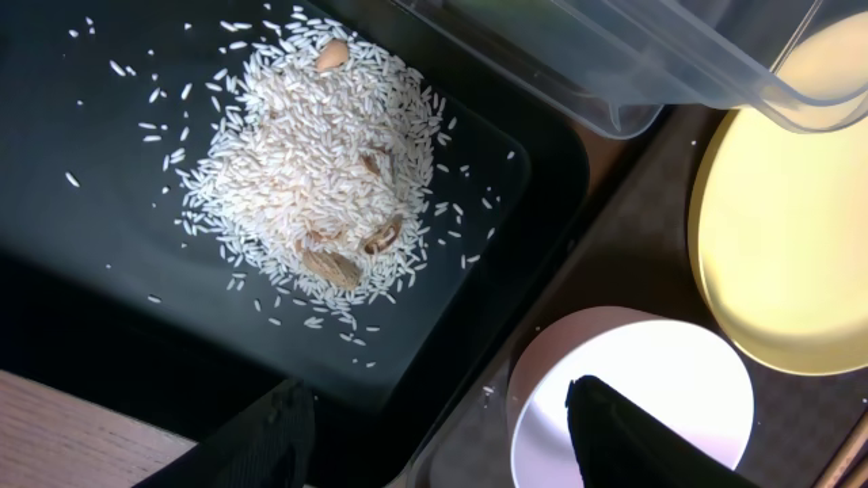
How far is it, along the gripper's heading, from the fingertips to the black tray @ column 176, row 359? Answer: about 8.9 cm
Along the approach direction, how far is the white bowl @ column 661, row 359 past the fingertips? Answer: about 10.8 cm
If I wanted my jaws lined up with the black tray, how far would I slide sideways? Answer: 12.2 cm left
